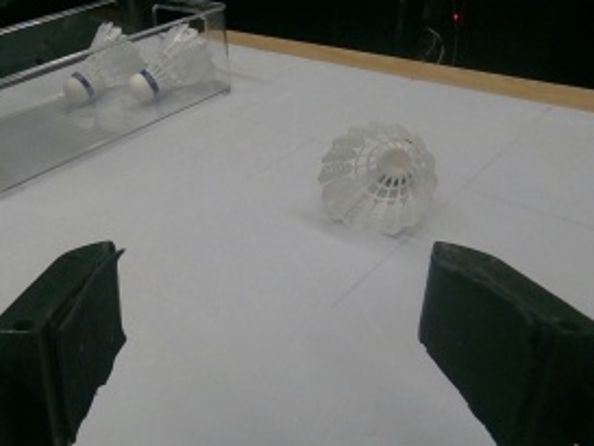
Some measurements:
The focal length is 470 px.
What gripper opening do I need for the white shuttlecock near (377, 179)?
Answer:
About 6.1 cm.
Camera-to-white shuttlecock near (377, 179) range?
Answer:
About 26.0 cm.
